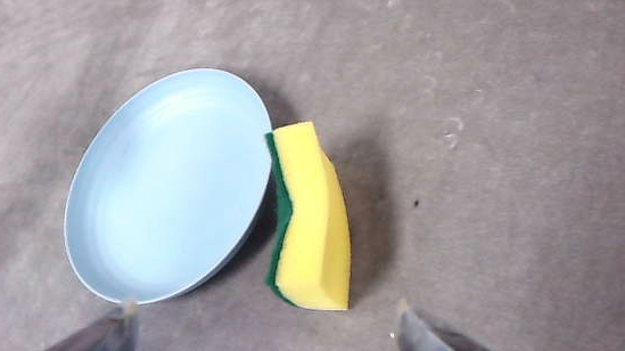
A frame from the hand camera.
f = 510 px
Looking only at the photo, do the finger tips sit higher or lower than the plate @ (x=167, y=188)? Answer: lower
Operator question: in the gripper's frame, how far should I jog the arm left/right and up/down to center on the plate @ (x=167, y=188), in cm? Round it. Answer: left 8 and down 6
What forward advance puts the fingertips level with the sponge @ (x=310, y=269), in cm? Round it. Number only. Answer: 13
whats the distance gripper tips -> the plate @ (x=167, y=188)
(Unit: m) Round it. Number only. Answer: 0.31
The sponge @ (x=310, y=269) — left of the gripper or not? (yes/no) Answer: no
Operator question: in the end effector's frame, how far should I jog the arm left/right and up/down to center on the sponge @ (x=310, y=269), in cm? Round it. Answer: right 2 and down 5
